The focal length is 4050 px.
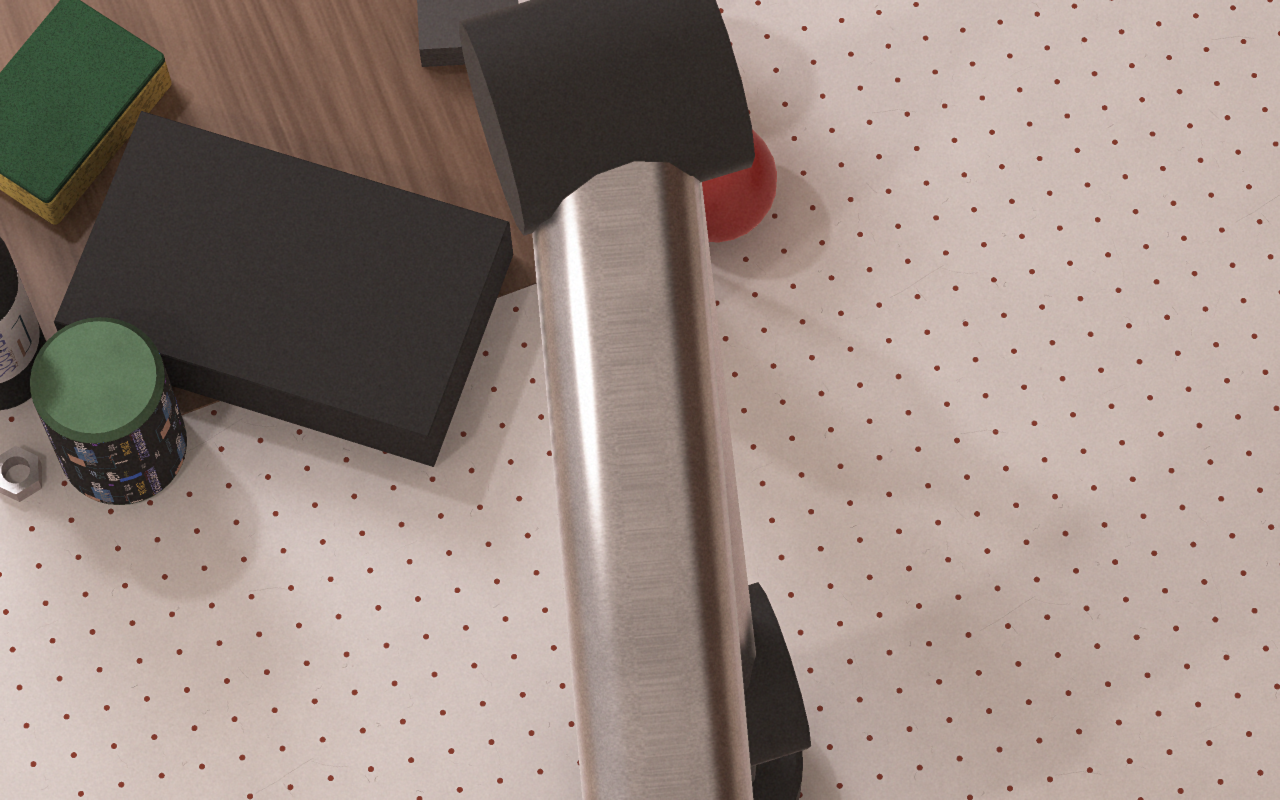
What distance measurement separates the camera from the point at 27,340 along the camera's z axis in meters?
2.277

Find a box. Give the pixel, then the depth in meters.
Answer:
(293, 285), 2.300 meters

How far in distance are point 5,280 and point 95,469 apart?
0.121 meters

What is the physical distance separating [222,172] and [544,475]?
0.835ft

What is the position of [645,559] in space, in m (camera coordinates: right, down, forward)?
(0.002, 0.064, 1.633)

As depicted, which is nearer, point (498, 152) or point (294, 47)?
point (498, 152)

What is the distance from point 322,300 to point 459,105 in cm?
16.9

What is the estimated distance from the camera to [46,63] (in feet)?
7.762

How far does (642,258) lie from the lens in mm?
1629

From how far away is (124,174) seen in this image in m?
2.327

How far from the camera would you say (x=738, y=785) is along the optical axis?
1652mm

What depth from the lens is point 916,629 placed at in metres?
2.275

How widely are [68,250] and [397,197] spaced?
20.2 cm

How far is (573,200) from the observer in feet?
5.355

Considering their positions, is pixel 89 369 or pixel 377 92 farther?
pixel 377 92

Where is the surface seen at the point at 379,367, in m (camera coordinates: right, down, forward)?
(-0.147, -0.018, 2.282)

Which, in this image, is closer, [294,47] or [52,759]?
[52,759]

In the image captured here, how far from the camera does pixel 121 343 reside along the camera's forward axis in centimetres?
222.4
